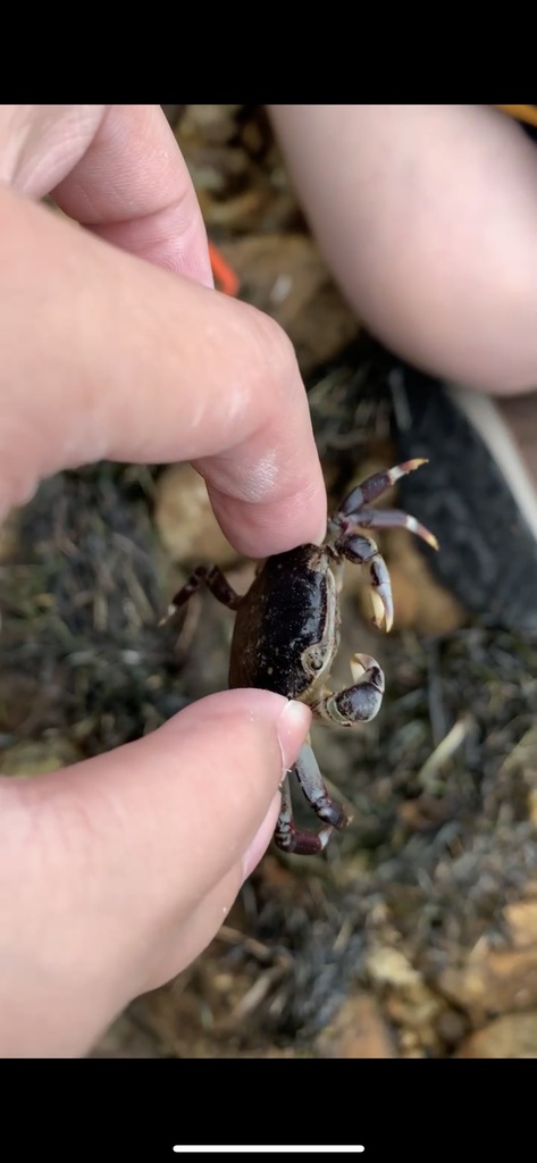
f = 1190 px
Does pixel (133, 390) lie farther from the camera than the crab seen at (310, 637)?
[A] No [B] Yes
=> [A]
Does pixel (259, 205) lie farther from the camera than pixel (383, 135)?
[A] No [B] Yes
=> [B]
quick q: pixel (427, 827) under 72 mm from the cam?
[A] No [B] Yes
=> [A]
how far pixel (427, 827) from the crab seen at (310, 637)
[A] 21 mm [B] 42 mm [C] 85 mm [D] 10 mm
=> [B]
